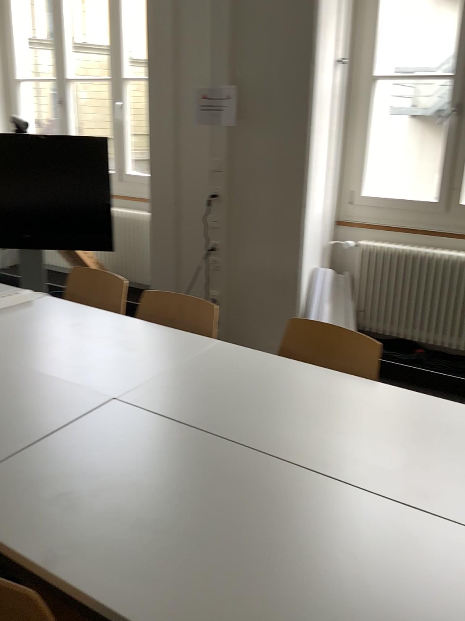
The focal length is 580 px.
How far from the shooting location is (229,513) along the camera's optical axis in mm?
1318

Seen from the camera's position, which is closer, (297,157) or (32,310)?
(32,310)

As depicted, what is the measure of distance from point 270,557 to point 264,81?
9.55 feet

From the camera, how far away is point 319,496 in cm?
138

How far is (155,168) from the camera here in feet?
12.8

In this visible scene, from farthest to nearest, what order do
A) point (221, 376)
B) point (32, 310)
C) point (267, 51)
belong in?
point (267, 51) > point (32, 310) > point (221, 376)

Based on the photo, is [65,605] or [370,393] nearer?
[65,605]

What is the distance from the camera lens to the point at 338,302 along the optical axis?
3.86 meters

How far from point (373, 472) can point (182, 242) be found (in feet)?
9.09

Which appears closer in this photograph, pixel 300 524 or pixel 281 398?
pixel 300 524

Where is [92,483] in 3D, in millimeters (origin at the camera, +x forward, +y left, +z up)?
(1401, 334, -412)

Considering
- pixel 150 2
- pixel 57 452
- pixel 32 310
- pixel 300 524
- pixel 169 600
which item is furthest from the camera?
pixel 150 2

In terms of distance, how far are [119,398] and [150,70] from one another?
2719 mm

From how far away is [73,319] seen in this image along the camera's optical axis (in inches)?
98.0

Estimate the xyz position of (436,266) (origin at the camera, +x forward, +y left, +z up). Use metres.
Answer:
(3.59, -1.26, 0.27)

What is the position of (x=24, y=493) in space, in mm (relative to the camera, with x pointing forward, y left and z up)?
(1363, 484, -426)

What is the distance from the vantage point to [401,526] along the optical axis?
1.29 meters

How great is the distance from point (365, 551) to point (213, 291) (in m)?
2.81

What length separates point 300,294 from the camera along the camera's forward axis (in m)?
3.71

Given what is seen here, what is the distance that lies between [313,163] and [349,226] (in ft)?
1.96

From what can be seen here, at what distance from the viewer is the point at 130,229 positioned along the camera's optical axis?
467 cm

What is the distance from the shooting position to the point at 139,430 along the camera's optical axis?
1.64m

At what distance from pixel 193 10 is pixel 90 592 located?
3.36 meters
